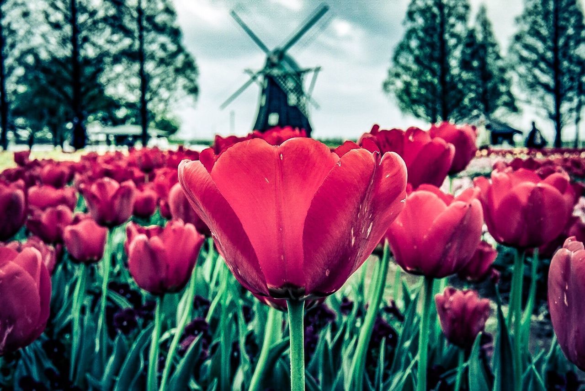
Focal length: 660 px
1. Estimate the camera's range to the green stem seen at <103, 302>.
66.6 centimeters
